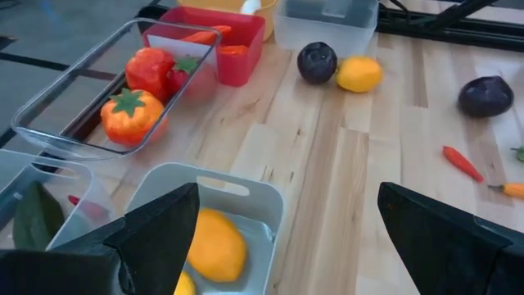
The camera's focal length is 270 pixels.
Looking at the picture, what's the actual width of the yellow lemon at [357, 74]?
7.3 centimetres

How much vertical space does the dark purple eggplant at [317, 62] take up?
5.5 centimetres

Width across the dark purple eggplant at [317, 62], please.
6.4 centimetres

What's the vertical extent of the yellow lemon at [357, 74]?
4.7 centimetres

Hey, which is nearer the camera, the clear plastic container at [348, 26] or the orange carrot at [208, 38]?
The orange carrot

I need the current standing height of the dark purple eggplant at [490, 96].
5.3 centimetres

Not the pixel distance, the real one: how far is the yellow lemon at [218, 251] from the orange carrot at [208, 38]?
30.3 centimetres

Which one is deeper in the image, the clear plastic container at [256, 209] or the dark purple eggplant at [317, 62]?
The dark purple eggplant

